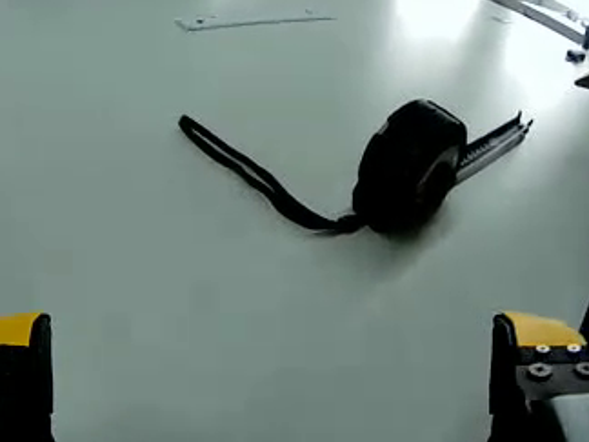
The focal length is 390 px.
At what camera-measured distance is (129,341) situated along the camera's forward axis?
0.588ft

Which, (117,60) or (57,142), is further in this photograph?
(117,60)

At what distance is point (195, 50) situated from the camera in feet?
1.423

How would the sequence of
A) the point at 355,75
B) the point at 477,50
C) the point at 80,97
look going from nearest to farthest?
the point at 80,97 → the point at 355,75 → the point at 477,50

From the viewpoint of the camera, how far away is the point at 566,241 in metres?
0.294

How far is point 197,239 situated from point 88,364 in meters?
0.104

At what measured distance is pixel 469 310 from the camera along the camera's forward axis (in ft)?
0.755

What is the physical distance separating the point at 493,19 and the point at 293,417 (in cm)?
144.9

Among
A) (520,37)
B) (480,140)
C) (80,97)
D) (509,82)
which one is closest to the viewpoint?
(80,97)

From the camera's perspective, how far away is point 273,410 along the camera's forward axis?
0.561ft

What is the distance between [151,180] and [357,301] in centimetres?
16.3

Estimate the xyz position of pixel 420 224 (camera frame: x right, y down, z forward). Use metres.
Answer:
(0.095, 0.005, 0.281)

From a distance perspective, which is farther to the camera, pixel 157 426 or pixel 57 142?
pixel 57 142

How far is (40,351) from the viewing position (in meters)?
0.084

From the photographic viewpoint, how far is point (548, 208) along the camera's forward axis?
0.325 m

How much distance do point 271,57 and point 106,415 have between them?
0.432 metres

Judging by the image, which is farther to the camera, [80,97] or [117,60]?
[117,60]

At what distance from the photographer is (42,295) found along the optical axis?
180 millimetres

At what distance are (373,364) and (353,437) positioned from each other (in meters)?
0.044

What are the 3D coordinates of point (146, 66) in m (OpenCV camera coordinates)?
(-0.168, -0.168, 0.383)

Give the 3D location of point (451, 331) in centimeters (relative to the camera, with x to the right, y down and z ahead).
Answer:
(9.5, 7.2, 21.7)

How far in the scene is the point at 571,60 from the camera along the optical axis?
0.968m

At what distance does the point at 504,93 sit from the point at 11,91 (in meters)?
0.683
